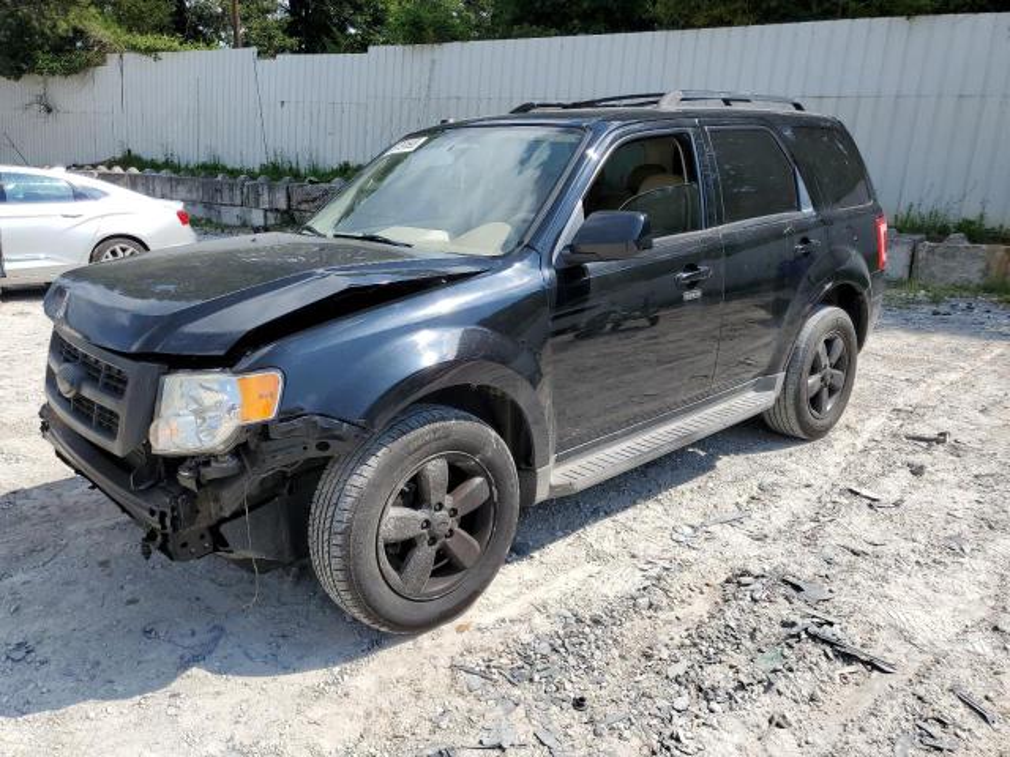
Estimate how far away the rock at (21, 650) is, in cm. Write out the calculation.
Edge pixels: (3, 655), (34, 648)
Physical size ~ 11.3 cm
Apparent size = sqrt((34 - 3)**2 + (655 - 648)**2) = 32 px
Focal length ~ 850 px
Depth = focal length * physical size / apparent size = 850 * 11.3 / 32 = 300.2 cm
